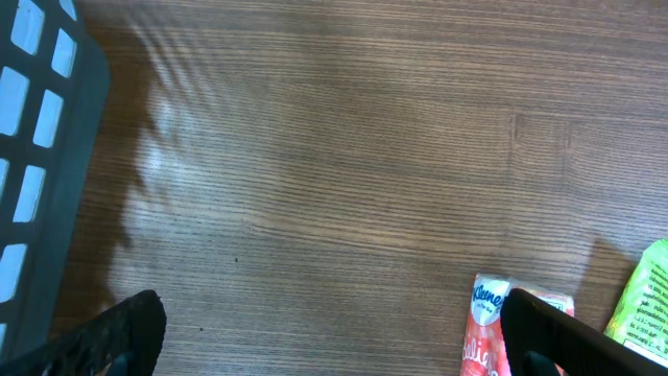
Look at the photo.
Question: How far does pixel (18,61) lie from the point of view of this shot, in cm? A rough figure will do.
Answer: 15

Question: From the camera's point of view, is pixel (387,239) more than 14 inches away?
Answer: no

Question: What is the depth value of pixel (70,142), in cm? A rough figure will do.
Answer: 19

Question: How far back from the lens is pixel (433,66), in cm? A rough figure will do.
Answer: 23

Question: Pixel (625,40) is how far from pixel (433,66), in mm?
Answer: 137

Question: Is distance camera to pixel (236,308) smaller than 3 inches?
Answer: no

